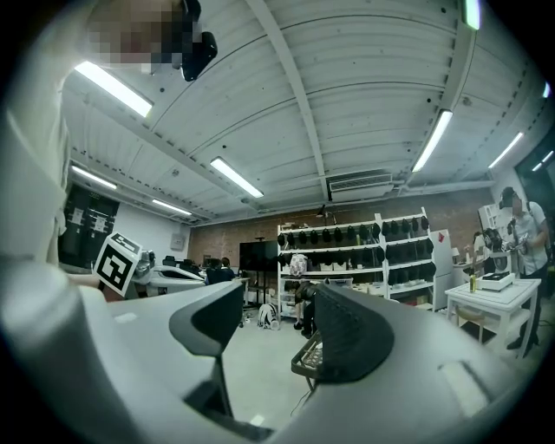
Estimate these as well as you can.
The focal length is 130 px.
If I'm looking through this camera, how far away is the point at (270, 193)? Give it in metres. 3.19
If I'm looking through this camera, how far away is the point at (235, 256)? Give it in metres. 3.74
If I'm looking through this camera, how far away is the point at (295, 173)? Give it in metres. 2.41
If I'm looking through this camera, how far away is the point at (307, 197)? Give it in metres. 3.36
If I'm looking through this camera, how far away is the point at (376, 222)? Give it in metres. 1.99
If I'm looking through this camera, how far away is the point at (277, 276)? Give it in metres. 3.06
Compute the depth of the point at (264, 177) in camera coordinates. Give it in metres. 2.51
